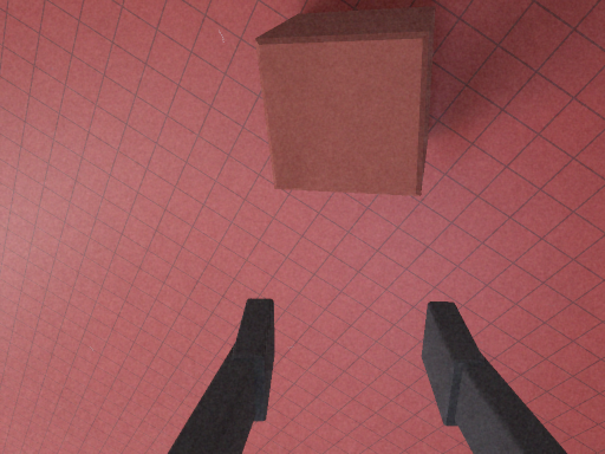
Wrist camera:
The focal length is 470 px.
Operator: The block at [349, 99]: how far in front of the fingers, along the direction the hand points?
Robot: In the pointing direction, the distance still to close between the jaws and the block at [349, 99] is 0.4 inches.
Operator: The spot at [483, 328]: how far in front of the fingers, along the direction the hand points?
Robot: In the pointing direction, the distance still to close between the jaws and the spot at [483, 328] is 2.3 inches.
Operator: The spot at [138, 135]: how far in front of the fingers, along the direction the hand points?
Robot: In the pointing direction, the distance still to close between the jaws and the spot at [138, 135] is 3.1 inches.
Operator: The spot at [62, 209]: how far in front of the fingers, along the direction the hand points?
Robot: In the pointing direction, the distance still to close between the jaws and the spot at [62, 209] is 3.9 inches.
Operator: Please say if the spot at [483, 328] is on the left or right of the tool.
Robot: Aligning the TCP with the spot at [483, 328] requires a shift to the right.
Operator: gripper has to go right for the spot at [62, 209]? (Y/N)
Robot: N
